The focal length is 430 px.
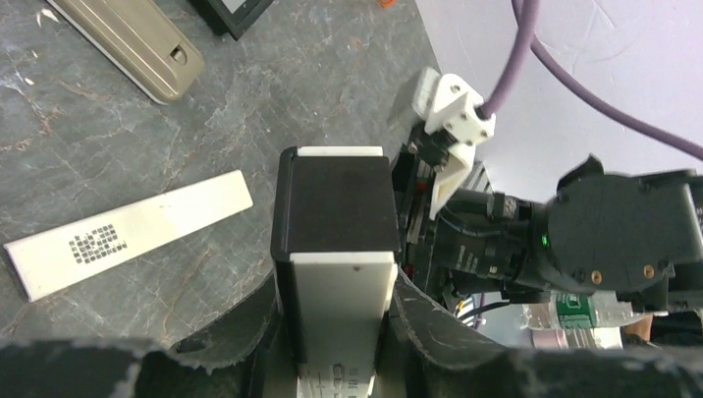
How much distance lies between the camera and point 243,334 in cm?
7.8

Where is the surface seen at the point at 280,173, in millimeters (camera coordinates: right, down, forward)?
(-14, -5, 86)

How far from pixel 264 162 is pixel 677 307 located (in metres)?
0.293

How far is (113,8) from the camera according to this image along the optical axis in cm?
23.2

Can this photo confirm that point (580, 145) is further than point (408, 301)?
Yes

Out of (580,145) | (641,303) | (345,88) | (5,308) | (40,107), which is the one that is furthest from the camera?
(580,145)

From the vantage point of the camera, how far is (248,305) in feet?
0.314

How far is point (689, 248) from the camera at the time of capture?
18.8 centimetres

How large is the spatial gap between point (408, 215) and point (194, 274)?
13.9 centimetres

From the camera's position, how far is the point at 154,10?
0.827 ft

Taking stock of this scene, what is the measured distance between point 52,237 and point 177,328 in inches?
3.38

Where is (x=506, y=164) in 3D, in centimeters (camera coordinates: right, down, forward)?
(28.6, -6.3, 79.2)

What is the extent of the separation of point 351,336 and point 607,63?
2.378ft

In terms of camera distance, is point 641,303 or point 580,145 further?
point 580,145

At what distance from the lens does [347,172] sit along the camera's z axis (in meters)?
0.086

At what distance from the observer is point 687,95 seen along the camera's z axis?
0.635 meters

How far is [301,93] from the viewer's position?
0.394m

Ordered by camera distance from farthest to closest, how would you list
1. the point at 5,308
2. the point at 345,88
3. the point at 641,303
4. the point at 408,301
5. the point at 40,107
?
the point at 345,88, the point at 641,303, the point at 40,107, the point at 5,308, the point at 408,301

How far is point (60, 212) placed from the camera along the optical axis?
0.687ft

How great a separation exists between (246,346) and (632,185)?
0.197 metres

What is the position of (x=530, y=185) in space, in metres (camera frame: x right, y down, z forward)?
(0.332, -0.025, 0.792)

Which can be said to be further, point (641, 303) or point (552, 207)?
point (641, 303)

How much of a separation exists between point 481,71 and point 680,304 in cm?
55.4
